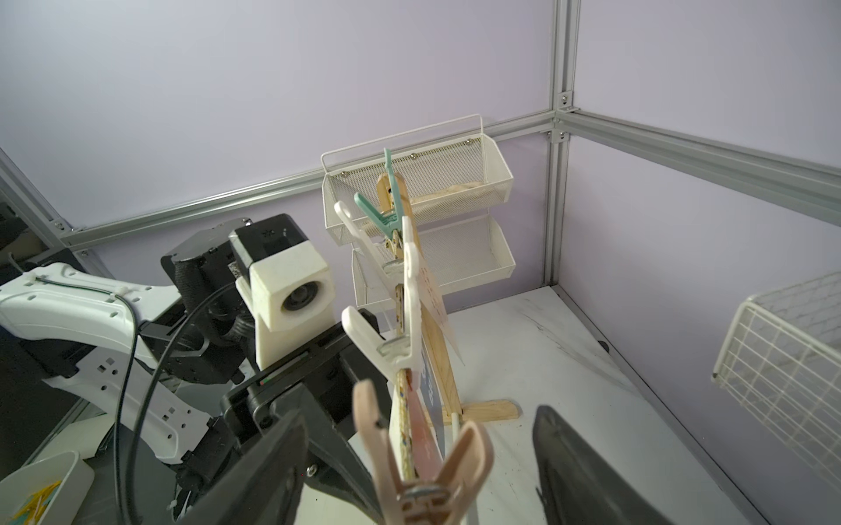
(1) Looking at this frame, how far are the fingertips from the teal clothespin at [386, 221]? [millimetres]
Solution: 157mm
